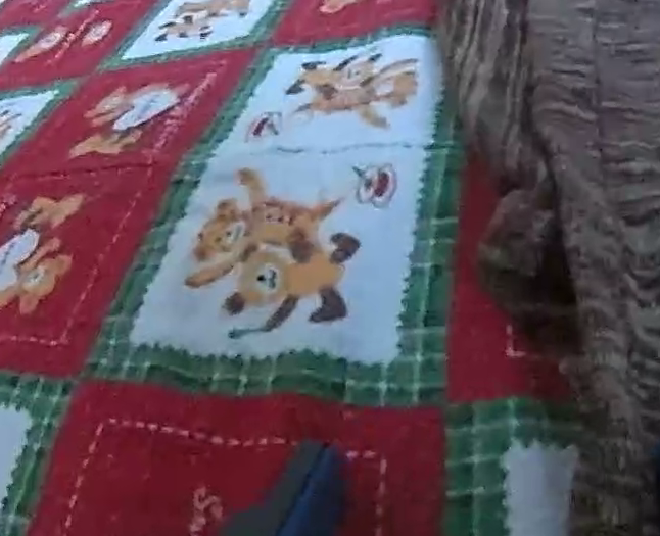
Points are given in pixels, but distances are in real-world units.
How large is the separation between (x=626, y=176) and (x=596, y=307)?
4.6cm

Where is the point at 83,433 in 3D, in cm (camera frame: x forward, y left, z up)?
(14.0, 6.1, -3.8)

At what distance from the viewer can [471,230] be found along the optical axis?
0.156 m

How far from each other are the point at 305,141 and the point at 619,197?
0.329ft

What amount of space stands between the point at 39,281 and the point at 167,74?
0.393 ft

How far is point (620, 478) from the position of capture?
9.7 centimetres

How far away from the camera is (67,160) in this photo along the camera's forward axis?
0.229 m

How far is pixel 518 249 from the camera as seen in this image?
5.50 inches

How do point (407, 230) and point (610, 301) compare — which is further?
point (407, 230)

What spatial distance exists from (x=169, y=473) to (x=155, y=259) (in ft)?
0.222

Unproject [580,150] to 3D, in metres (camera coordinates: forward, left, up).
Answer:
(0.150, -0.063, 0.031)

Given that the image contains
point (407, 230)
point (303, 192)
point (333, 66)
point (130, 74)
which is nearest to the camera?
point (407, 230)

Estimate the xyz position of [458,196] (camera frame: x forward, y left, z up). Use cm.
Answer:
(16.6, -3.4, 1.9)

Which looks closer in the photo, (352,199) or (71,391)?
(71,391)

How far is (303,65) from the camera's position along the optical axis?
23.9 centimetres

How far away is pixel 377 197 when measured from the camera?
0.172 m

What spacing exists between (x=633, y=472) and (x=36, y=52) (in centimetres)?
36.9

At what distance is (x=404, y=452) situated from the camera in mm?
119

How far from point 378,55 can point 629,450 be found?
0.177 m

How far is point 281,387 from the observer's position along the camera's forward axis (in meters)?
0.137

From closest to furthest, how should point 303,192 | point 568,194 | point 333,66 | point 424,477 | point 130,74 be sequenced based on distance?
point 424,477 < point 568,194 < point 303,192 < point 333,66 < point 130,74

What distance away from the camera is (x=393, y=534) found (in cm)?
10.9

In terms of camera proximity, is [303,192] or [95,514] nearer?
[95,514]
